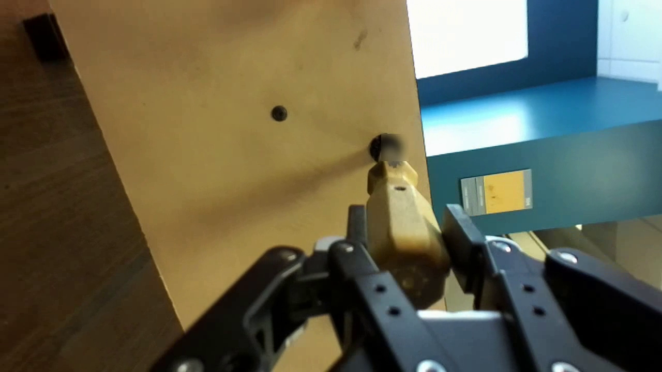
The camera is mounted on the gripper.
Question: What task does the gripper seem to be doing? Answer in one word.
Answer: Insertion

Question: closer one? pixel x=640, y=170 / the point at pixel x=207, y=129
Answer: point at pixel x=207, y=129

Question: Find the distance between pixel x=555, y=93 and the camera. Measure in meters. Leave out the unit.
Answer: 3.02

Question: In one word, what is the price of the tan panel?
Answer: Unknown

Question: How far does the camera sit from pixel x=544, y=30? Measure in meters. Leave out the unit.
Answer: 3.26

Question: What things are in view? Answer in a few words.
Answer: Black gripper, yellowish held tool, tan panel with holes, blue surface, dark wood surface

